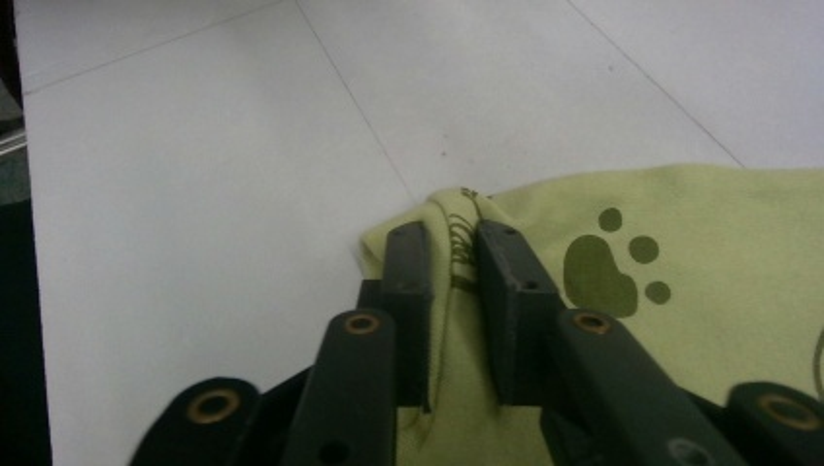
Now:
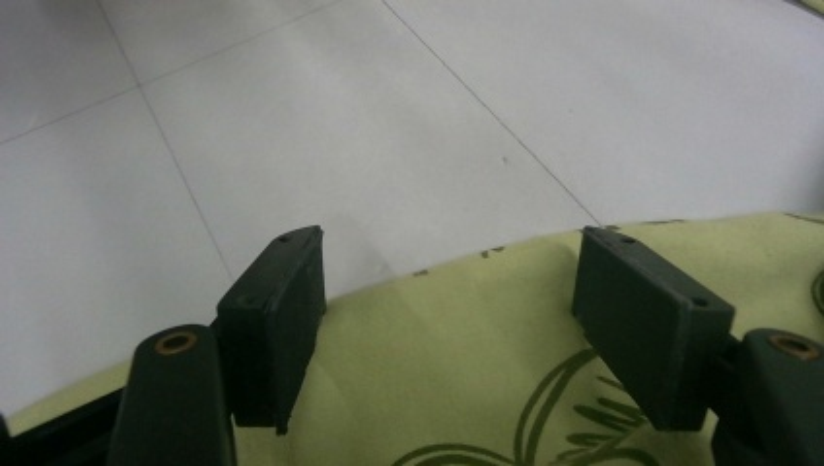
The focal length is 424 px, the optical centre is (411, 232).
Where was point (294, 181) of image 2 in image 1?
[429, 76]
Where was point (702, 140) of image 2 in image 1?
[802, 61]
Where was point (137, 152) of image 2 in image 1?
[296, 48]
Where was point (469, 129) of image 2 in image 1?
[581, 43]
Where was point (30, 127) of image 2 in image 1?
[210, 26]
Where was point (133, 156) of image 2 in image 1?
[293, 51]
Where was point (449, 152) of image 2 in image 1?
[563, 61]
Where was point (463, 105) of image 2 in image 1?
[576, 25]
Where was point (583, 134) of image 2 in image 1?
[686, 53]
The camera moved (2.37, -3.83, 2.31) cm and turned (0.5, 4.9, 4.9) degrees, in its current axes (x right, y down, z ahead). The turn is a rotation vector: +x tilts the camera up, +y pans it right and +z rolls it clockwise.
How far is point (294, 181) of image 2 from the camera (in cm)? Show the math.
Match in image 1: (429, 76)
Lens distortion: small
Without the rotation = (429, 76) rotated by (-0.5, -4.9, -4.9) degrees = (380, 81)
Parallax in y = 81 − 181 = -100 px
Pixels from centre = 81 − 232 = -151 px
Depth = (focal length × move down − pixels from centre × move ahead) / parallax = (424 × (-3.83) − (-151) × 2.31) / (-100) = (-1623.92 − (-348.81)) / (-100) = -1275.11 / (-100) = 12.8 cm
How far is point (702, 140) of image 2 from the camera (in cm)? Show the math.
Match in image 1: (802, 61)
Lens distortion: small
Without the rotation = (802, 61) rotated by (-0.5, -4.9, -4.9) degrees = (724, 48)
Parallax in y = 48 − 140 = -92 px
Pixels from centre = 48 − 232 = -184 px
Depth = (focal length × move down − pixels from centre × move ahead) / parallax = (424 × (-3.83) − (-184) × 2.31) / (-92) = (-1623.92 − (-425.04)) / (-92) = -1198.88 / (-92) = 13.0 cm
